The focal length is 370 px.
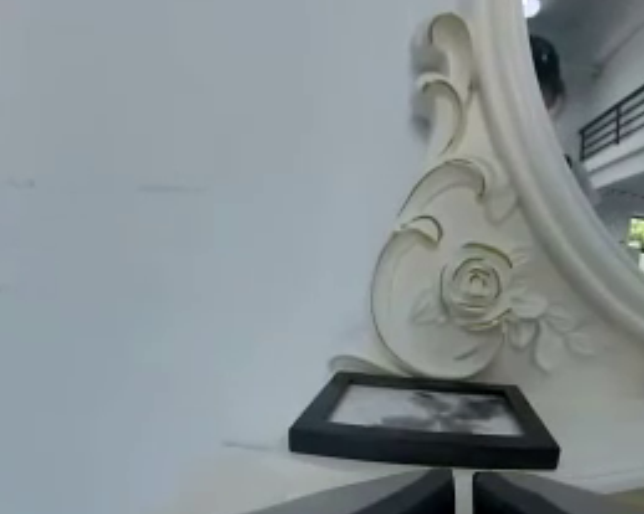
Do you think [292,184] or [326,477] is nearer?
[326,477]

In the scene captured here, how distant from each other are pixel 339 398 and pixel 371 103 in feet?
0.833

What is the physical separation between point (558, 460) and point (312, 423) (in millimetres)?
144

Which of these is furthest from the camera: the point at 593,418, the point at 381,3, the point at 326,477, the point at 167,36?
the point at 167,36

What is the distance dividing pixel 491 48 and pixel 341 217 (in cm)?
19.4

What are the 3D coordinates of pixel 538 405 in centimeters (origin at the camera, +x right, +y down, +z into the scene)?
(17.7, 12.9, 26.6)

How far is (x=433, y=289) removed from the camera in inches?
11.27

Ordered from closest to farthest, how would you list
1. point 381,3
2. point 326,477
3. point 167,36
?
point 326,477 → point 381,3 → point 167,36

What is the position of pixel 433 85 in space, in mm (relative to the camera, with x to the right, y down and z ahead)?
(83, -141, 283)

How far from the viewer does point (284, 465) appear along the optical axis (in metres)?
0.196

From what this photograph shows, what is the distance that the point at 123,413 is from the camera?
1.387 ft

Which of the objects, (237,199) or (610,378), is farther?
(237,199)

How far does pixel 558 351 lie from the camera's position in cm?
26.6

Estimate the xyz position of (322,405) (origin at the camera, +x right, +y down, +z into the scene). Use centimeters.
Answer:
(-0.3, 9.7, 24.1)

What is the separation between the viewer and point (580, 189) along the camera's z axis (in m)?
0.250

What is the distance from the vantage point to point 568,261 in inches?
10.09

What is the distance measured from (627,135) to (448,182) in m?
0.193

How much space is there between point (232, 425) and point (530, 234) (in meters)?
0.343

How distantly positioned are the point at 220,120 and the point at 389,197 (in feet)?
0.615

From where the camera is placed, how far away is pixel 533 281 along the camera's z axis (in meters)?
0.272

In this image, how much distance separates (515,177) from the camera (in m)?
0.268

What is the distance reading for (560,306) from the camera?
26.6cm

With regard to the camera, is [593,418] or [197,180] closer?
[593,418]
